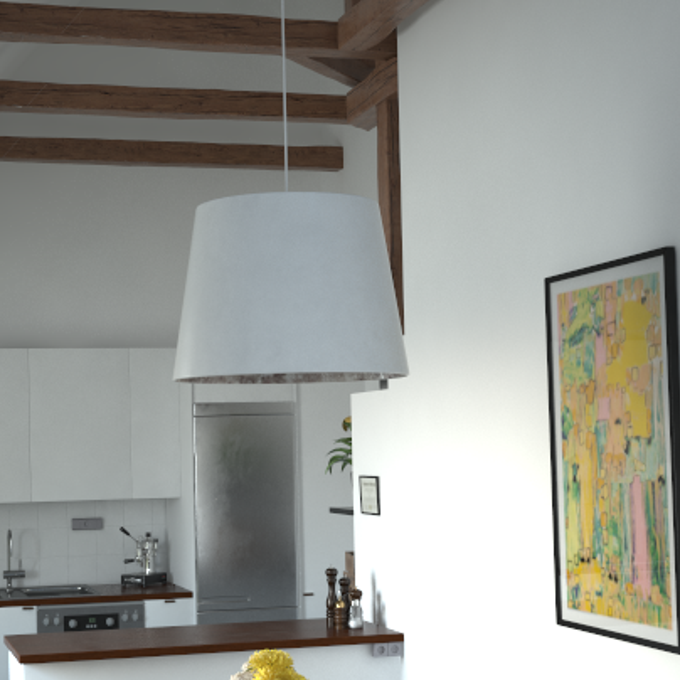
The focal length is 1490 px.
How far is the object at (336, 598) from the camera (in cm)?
689.9
